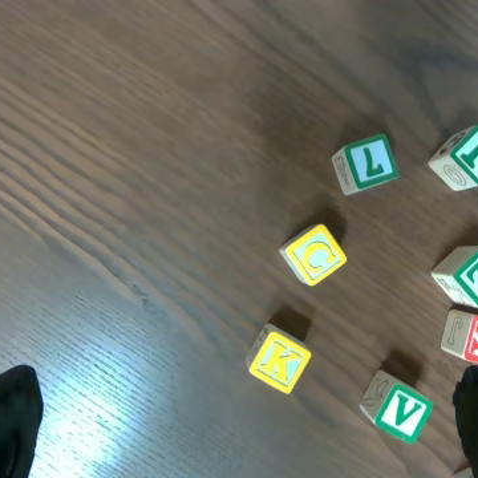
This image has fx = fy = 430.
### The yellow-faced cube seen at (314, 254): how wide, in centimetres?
3.3 cm

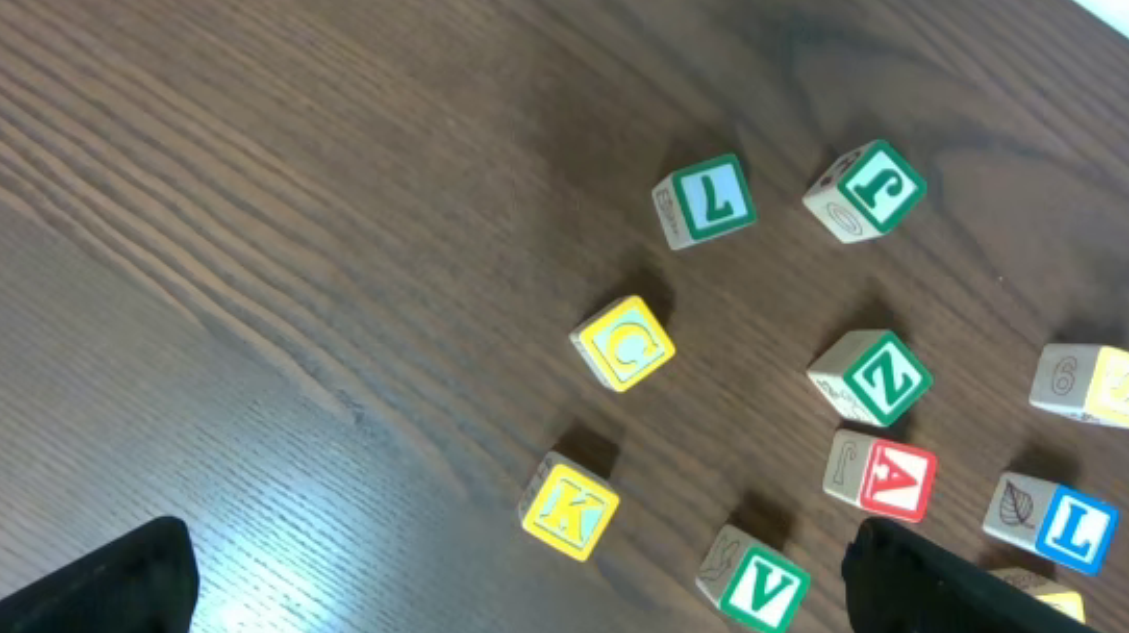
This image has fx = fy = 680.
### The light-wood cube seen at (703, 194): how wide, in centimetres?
3.8 cm

